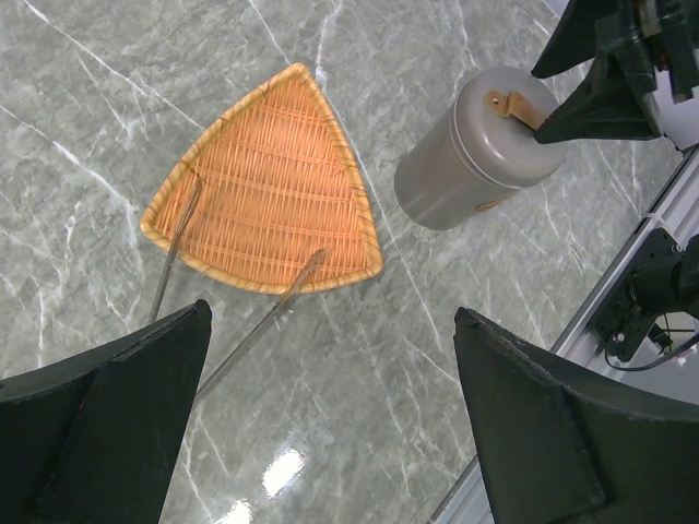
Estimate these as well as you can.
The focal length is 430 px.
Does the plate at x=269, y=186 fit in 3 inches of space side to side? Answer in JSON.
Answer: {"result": false}
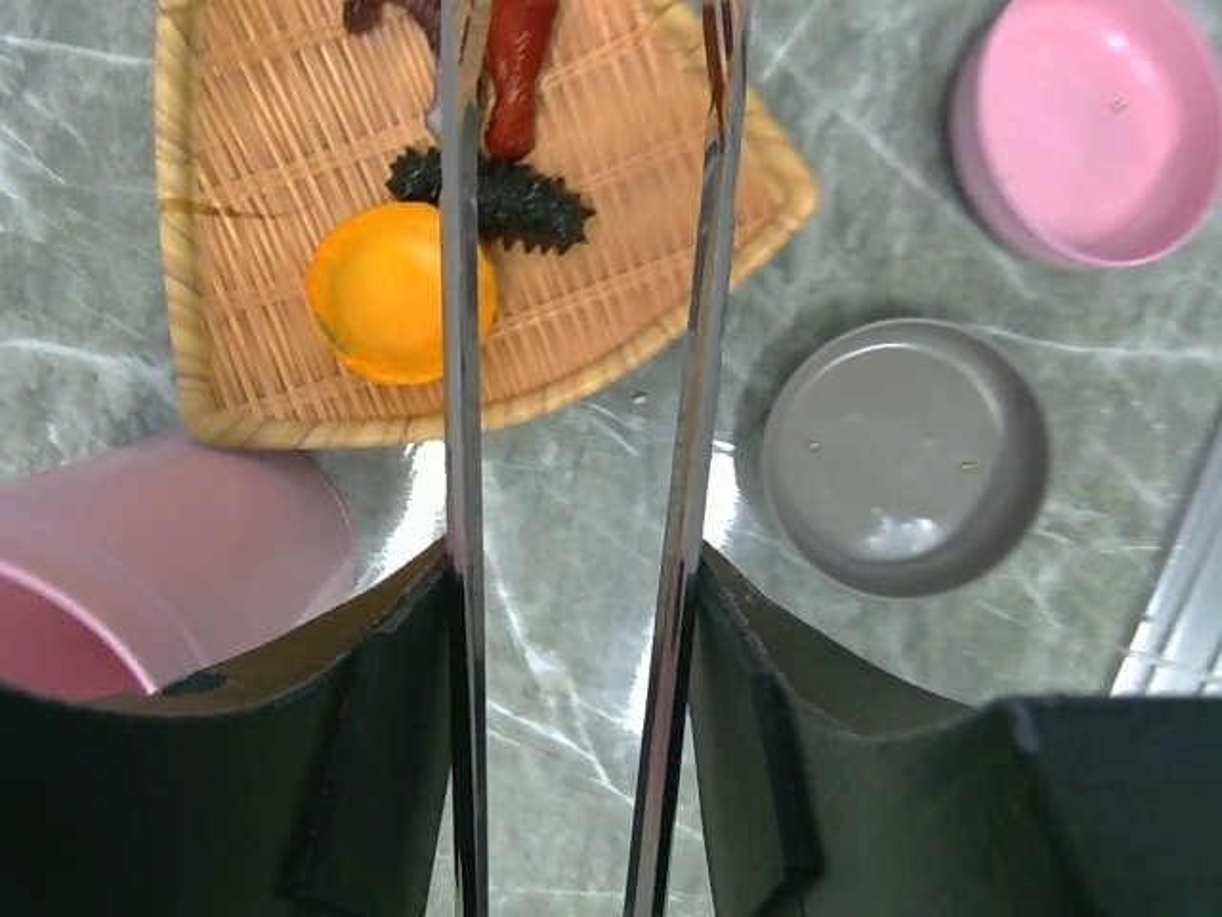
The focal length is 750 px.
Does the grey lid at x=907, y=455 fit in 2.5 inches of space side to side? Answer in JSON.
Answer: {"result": false}
